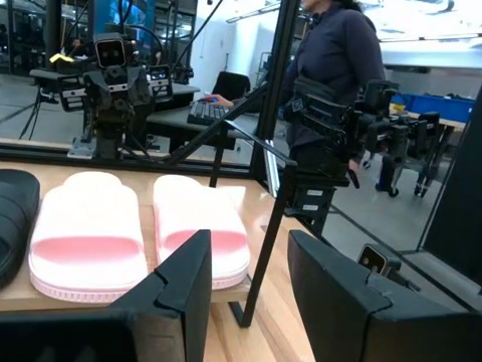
end effector to the pink slide at <87, 259> axial:
155 mm.
the pink slide at <87, 259> sideways distance from gripper:
Left by 131 mm.
Gripper-view vertical move to the pink slide at <87, 259>:
Down.
